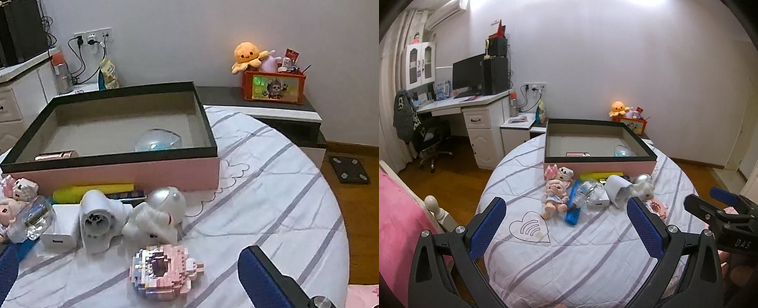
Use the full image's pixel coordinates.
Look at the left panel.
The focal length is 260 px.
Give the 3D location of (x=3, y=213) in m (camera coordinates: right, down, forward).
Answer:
(-0.209, 0.067, 0.241)

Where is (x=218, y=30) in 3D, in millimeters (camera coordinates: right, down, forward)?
(188, -674, 1340)

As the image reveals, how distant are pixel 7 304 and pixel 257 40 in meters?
1.516

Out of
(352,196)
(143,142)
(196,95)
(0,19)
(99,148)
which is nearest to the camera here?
(143,142)

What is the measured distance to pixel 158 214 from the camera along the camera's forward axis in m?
0.230

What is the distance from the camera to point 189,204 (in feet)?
0.988

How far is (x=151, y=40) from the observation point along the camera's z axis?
1395mm

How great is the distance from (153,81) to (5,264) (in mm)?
1533

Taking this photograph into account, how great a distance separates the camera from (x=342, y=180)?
4.557 ft

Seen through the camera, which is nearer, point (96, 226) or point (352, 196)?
point (96, 226)

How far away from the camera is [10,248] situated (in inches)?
3.36

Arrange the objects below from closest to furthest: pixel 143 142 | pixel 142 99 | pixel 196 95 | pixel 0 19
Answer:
pixel 143 142 < pixel 196 95 < pixel 142 99 < pixel 0 19

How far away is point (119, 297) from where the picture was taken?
0.199 meters

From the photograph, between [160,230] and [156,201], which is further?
[156,201]

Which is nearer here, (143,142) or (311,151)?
(143,142)

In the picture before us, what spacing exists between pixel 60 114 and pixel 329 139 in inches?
65.78

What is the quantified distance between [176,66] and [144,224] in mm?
1370

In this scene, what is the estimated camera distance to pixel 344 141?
5.292 feet

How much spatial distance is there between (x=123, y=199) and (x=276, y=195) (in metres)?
0.182

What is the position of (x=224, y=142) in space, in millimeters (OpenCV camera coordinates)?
(55, -18, 406)

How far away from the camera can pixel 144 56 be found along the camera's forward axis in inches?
57.02

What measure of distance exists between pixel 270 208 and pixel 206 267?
0.107 meters

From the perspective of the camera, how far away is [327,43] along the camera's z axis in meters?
1.299
